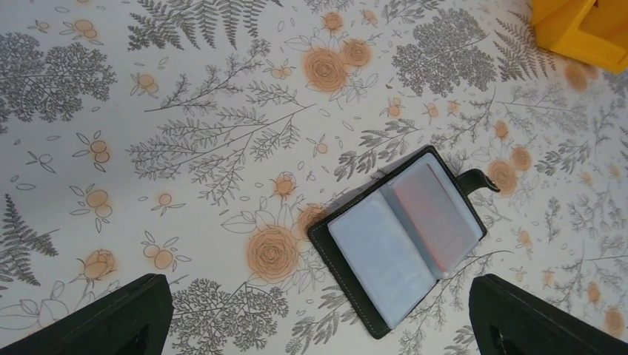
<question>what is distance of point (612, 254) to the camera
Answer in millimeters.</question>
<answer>369 mm</answer>
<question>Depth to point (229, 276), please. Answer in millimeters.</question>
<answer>233 mm</answer>
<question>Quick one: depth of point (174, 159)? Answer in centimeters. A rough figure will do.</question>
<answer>24 cm</answer>
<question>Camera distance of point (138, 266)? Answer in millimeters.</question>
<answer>216 mm</answer>
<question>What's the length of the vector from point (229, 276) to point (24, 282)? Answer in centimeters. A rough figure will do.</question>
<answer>12 cm</answer>
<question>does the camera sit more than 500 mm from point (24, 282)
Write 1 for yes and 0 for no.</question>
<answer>0</answer>
